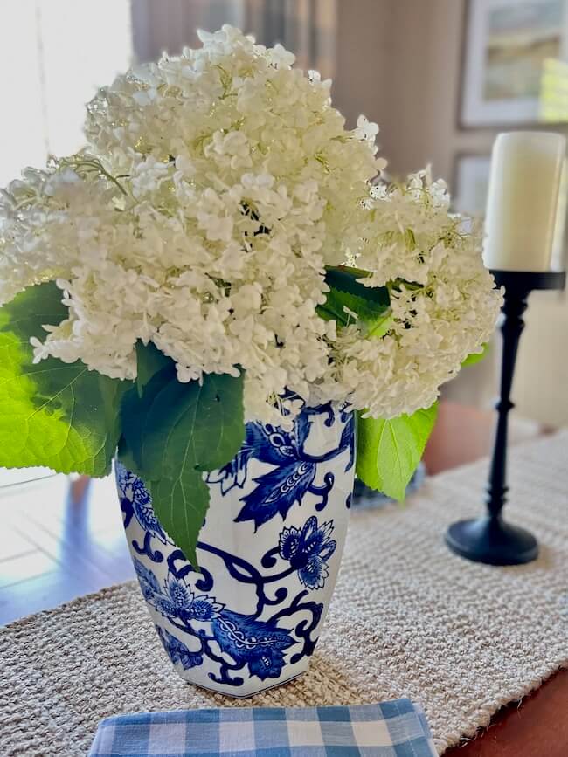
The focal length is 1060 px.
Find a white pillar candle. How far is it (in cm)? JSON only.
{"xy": [523, 200], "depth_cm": 99.0}
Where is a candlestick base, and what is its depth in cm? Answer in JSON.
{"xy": [492, 541], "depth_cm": 103.3}
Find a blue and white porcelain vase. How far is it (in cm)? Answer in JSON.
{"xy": [250, 554], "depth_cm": 76.7}
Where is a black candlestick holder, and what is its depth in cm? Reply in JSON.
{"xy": [493, 525], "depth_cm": 105.0}
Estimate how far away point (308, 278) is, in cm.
71.6
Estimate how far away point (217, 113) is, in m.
0.714
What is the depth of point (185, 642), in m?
0.801
